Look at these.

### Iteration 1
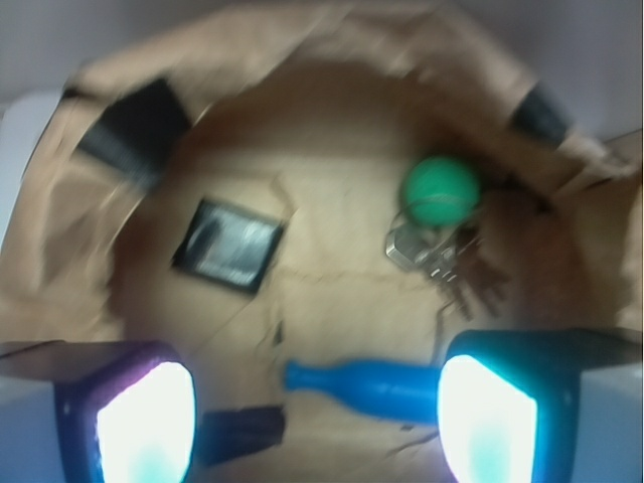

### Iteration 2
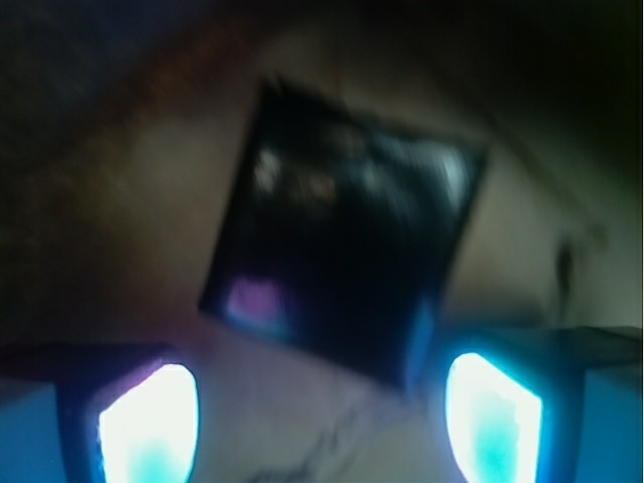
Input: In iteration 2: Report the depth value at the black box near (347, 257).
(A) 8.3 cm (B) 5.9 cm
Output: A
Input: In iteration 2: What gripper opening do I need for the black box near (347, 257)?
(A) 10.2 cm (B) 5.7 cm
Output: B
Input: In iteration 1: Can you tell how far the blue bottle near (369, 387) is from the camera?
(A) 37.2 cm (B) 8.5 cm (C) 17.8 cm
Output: C
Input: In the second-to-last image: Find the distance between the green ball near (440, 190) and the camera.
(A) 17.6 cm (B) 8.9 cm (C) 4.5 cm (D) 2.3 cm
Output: A
